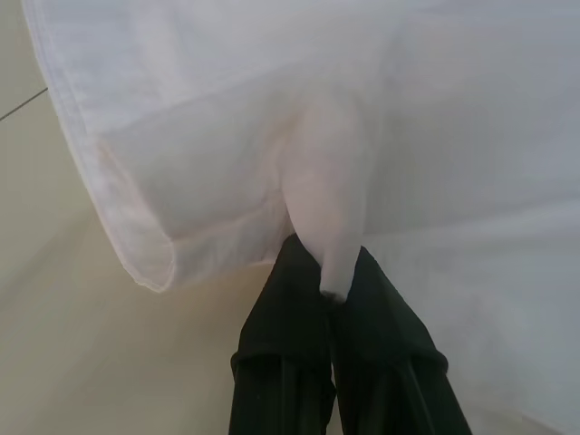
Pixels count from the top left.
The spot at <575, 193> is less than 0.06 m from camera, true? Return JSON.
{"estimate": false}
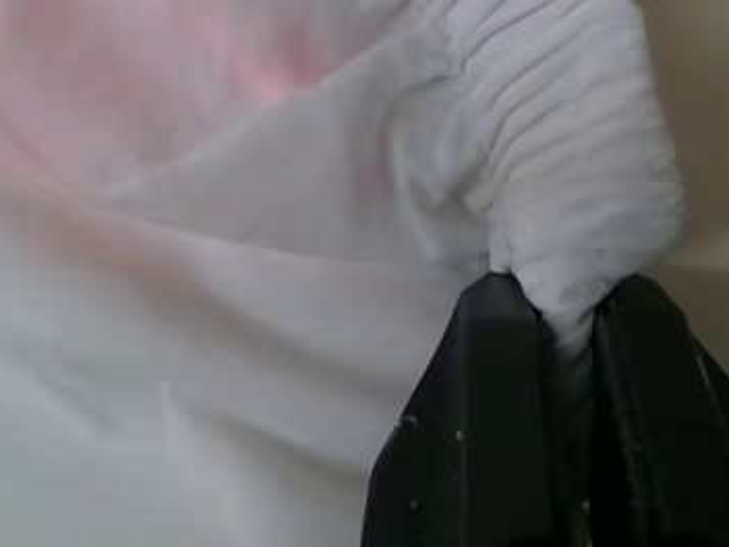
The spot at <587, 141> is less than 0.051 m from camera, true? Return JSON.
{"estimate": false}
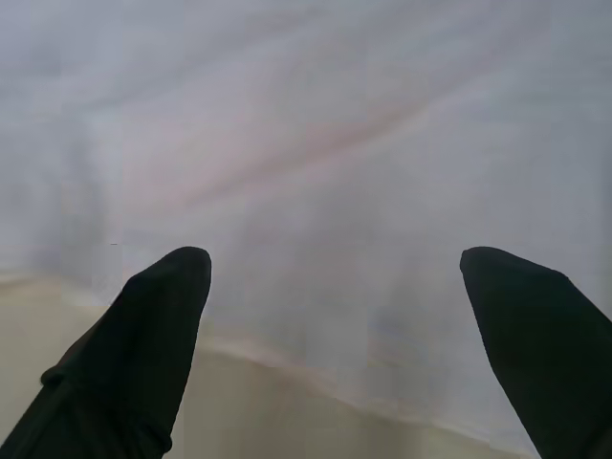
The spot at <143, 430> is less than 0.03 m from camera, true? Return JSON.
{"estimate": false}
